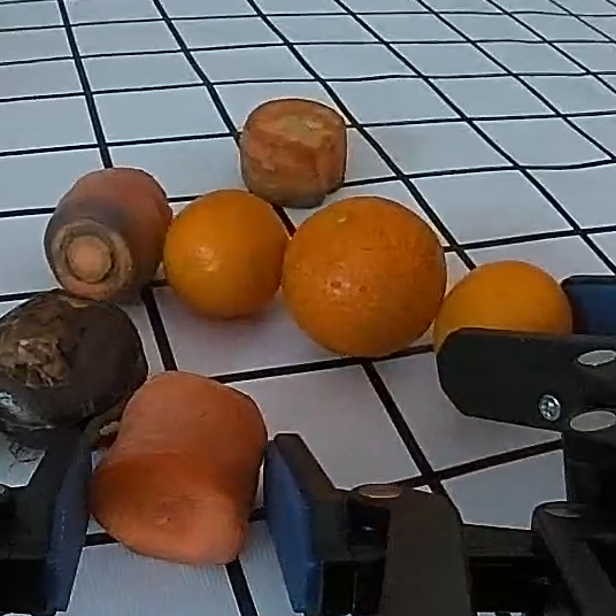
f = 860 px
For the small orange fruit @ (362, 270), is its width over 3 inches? No.
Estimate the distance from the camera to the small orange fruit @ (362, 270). About 7.4 inches.
